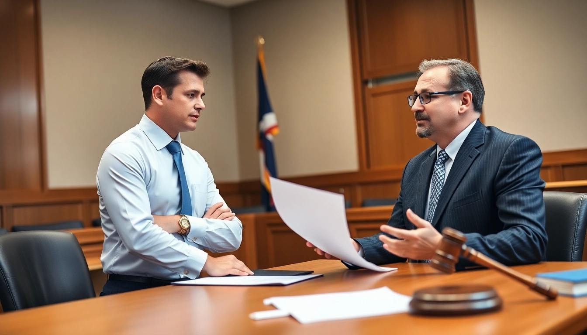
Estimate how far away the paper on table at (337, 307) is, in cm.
116.9
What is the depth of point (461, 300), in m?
1.016
